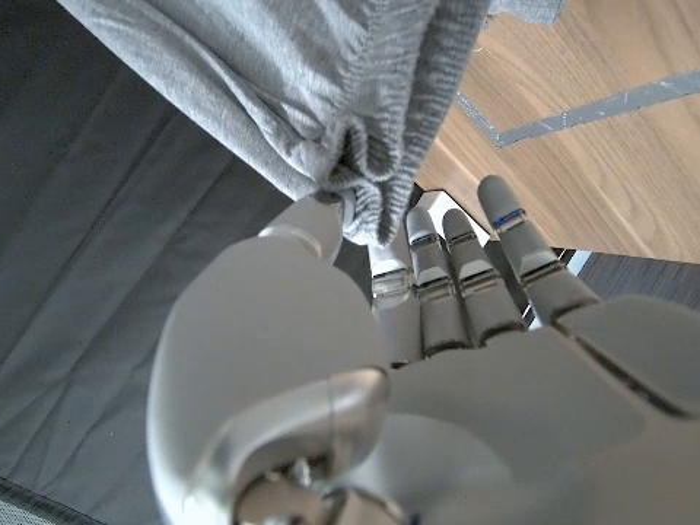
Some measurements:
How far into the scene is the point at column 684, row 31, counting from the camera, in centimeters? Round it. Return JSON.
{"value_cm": 20}
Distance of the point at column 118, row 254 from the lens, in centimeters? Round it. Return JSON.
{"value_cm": 53}
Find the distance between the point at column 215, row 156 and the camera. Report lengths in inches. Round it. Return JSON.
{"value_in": 22}
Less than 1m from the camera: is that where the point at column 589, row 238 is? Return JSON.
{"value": true}
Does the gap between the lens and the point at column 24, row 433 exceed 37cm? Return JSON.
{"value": true}
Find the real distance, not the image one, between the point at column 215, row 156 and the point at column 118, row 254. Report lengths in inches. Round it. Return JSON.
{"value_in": 8}
